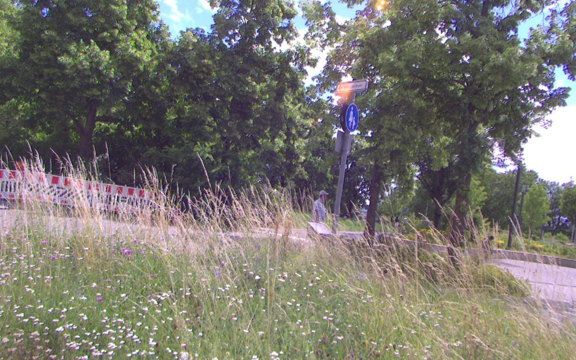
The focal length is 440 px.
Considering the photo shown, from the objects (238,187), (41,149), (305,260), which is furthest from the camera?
(41,149)

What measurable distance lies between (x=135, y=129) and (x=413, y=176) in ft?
43.3

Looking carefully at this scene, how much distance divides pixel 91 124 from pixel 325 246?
52.4 ft

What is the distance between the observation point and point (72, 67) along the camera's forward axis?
14377 millimetres

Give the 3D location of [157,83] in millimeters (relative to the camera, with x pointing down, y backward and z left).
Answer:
(-3690, -17628, 5211)

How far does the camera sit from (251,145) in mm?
18090

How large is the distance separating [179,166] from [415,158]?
8772 millimetres

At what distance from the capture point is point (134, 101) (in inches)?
656

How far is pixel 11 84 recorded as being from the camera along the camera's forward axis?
1581 cm

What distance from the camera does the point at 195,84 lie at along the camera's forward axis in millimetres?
17926

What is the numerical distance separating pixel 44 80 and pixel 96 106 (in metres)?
1.91

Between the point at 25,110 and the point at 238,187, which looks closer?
the point at 238,187

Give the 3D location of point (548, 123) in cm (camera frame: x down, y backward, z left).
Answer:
(-302, -2502, -1450)

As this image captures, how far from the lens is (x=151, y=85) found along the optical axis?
690 inches

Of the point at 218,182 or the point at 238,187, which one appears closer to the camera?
the point at 218,182

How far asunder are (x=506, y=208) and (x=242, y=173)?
65.8 m

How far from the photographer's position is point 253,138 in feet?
62.6

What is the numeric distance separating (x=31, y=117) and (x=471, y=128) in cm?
1857

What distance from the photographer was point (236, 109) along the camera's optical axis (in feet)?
61.0

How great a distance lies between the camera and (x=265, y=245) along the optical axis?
540 centimetres

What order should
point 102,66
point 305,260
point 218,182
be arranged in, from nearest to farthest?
point 305,260 → point 102,66 → point 218,182

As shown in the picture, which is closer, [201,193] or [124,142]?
[201,193]

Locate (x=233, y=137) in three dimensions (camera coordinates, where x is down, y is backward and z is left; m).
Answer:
(-1.61, -17.72, 2.20)
